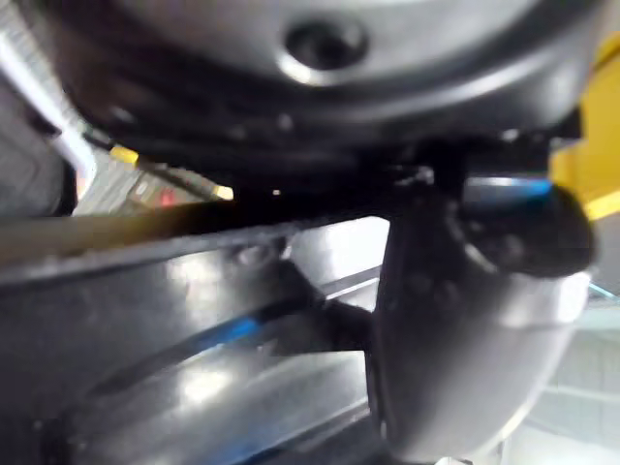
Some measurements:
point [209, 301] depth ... 0.08 metres
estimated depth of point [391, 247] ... 0.06 metres
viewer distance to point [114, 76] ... 0.05 metres
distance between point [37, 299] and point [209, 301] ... 0.04 metres
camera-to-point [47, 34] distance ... 0.04 metres
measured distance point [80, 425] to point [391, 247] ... 0.09 metres
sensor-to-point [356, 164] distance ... 0.06 metres
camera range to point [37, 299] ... 0.06 metres
